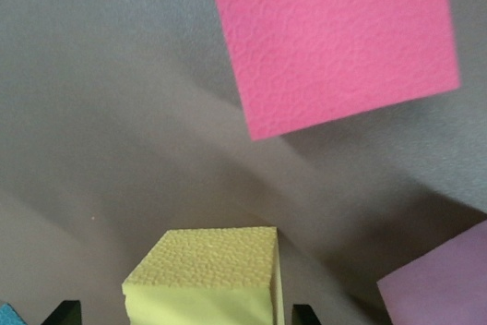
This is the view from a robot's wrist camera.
<question>To crop away whatever lies beyond the yellow block at pixel (203, 303), on the side opposite the pink block at pixel (332, 40), which edge of the image would you trim, left or right?</question>
<answer>left</answer>
<question>To tow the yellow block at pixel (203, 303) farther from the pink block at pixel (332, 40), which way should the robot drag it, right or left?</question>
<answer>left</answer>
<question>Which of the yellow block at pixel (203, 303) or the pink block at pixel (332, 40) has the larger y coordinate if y increases upward in the image?</question>
<answer>the pink block</answer>
<question>Sweeping a ruler's edge bottom-to-top across the picture, which object does it meet first, the yellow block at pixel (203, 303) or the pink block at pixel (332, 40)?</question>
<answer>the yellow block</answer>
